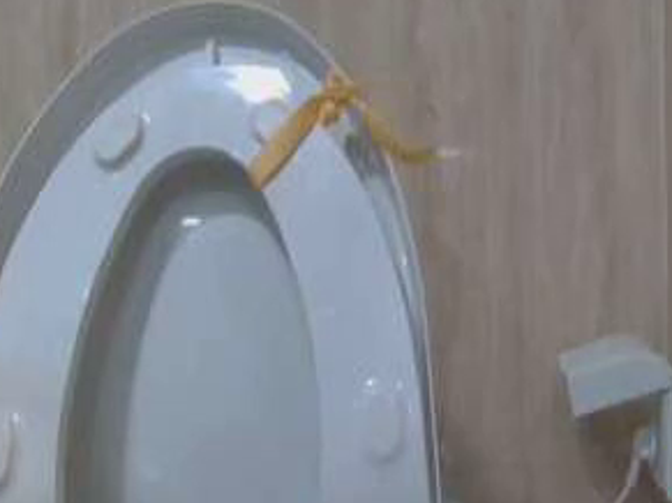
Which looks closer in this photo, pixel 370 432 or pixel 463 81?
pixel 370 432

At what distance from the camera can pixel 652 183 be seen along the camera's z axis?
88.3 centimetres

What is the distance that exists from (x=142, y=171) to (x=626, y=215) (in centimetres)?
56.5

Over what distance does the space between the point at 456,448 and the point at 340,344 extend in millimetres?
372

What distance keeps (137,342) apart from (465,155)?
0.43m

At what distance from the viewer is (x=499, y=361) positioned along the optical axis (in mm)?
920

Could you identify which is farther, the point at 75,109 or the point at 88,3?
the point at 88,3

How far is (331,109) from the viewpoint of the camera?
62.3 centimetres

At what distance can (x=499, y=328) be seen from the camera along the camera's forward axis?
919 millimetres

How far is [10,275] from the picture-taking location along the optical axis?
641 mm

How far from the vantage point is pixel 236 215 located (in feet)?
2.15

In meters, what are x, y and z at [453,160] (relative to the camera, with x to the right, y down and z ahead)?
(0.144, -0.085, 0.916)

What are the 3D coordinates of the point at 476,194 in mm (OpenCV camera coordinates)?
(173, -54, 915)

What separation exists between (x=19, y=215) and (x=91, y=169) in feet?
0.20

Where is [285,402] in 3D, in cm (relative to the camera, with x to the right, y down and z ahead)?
(-4.0, 9.4, 64.3)

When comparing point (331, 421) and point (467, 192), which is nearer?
point (331, 421)

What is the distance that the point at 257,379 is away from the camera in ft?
2.13

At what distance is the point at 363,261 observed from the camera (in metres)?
0.61

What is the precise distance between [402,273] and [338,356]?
71 mm

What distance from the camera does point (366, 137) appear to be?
2.083 ft

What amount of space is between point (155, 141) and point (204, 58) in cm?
7.1
